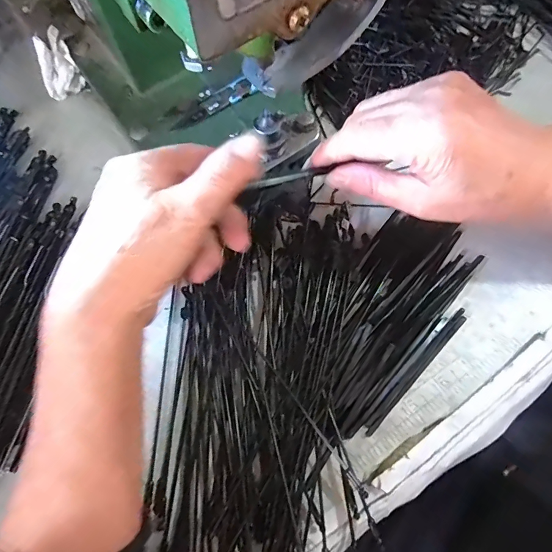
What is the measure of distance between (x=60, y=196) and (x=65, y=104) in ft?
0.313

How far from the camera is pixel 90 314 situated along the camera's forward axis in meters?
0.153

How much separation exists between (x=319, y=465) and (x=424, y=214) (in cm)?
15.4

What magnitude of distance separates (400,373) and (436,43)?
27.2cm

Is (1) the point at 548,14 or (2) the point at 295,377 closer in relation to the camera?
(2) the point at 295,377

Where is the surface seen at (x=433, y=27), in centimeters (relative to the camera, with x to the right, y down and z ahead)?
(13.4, -21.1, 33.2)

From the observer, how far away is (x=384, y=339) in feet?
0.827

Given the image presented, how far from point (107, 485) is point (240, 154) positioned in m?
0.157

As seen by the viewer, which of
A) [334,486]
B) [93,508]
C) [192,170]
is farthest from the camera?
[334,486]

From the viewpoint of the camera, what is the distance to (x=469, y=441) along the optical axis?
0.229 meters

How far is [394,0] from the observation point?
0.334 metres

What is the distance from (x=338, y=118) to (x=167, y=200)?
199 millimetres

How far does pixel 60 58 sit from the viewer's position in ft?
1.044

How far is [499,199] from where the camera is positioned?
0.202m

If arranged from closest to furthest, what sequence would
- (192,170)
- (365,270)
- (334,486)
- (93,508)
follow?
(93,508)
(192,170)
(334,486)
(365,270)

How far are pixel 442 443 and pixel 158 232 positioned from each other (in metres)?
0.197

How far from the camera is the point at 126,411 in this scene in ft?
0.570

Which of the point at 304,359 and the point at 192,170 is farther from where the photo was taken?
the point at 304,359

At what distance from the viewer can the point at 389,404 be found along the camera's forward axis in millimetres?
243

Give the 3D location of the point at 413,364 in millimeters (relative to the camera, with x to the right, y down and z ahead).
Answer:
(87, 56, 248)

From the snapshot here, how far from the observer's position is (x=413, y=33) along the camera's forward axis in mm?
327

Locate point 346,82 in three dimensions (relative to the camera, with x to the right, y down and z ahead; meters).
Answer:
(0.058, -0.159, 0.318)

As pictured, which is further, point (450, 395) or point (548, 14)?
point (548, 14)
